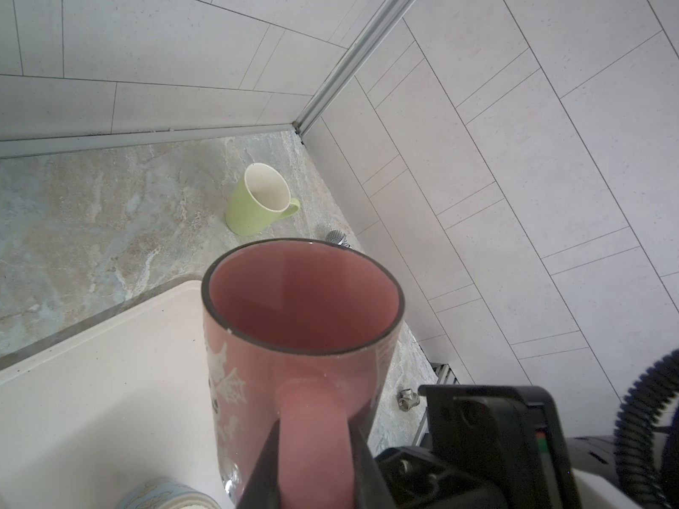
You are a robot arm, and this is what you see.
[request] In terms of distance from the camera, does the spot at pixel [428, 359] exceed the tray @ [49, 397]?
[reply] Yes.
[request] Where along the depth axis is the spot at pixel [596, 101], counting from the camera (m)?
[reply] Depth: 0.507 m.
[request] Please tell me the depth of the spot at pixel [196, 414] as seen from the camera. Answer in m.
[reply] I'd estimate 0.337 m.
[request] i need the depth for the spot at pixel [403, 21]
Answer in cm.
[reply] It's 59.5 cm away.
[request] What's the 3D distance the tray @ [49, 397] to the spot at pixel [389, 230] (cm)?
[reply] Estimated: 67.9 cm.
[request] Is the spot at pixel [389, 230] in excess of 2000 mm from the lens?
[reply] No.
